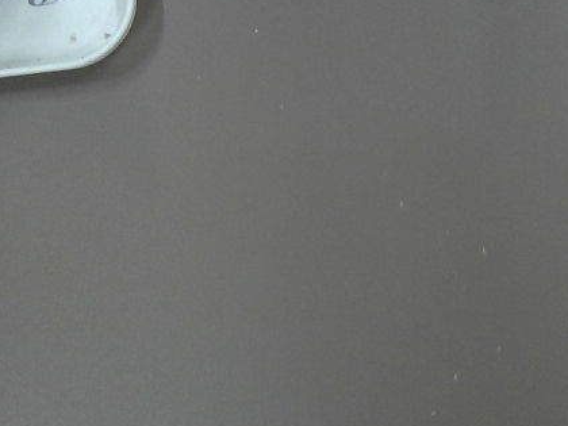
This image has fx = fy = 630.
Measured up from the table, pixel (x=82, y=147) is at 0.0 inches.
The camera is 12.3 inches above the table.
